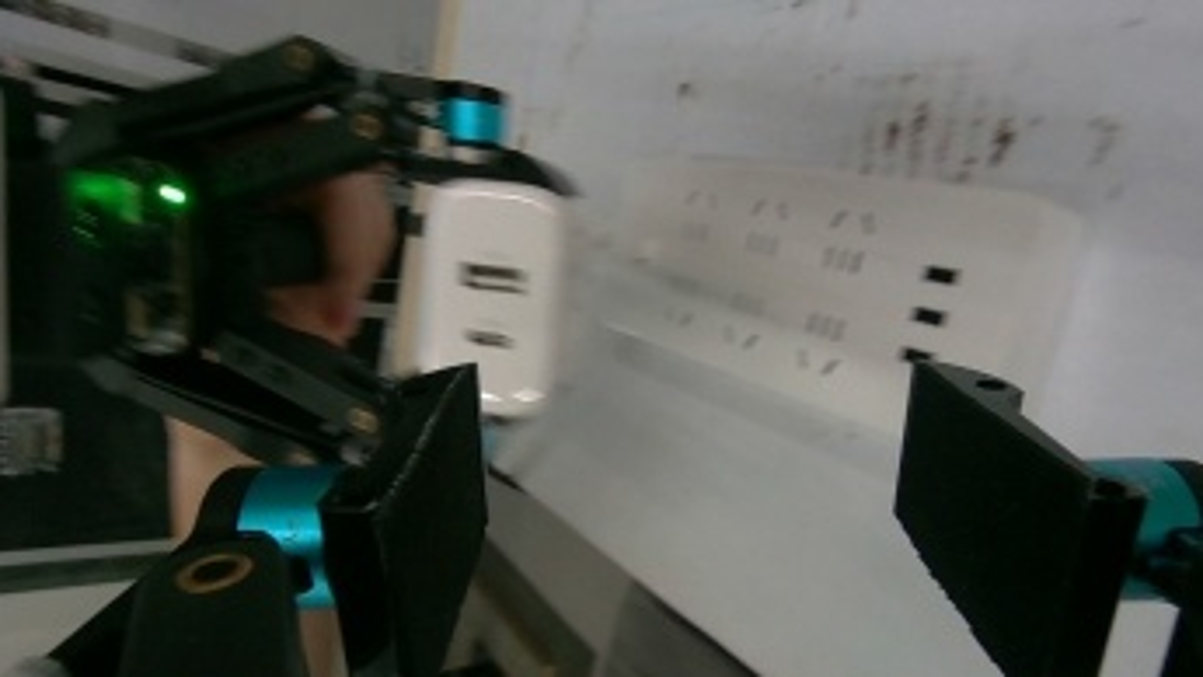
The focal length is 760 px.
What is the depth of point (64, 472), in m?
1.69
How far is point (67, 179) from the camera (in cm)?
17.1
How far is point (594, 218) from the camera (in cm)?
45.4
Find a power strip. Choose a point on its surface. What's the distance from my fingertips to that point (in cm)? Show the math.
Where the fingertips would meet: at (679, 462), depth ≈ 11.2 cm
Power strip: at (807, 277), depth ≈ 29.6 cm
Ahead = object depth - fingertip depth = 29.6 - 11.2 = 18.4 cm
Right of the fingertips ≈ 6.5 cm
Down from the fingertips ≈ -6.1 cm
Straight-line distance = sqrt(ahead^2 + right^2 + down^2) = sqrt(18.4^2 + 6.5^2 + (-6.1)^2) = 20.4 cm
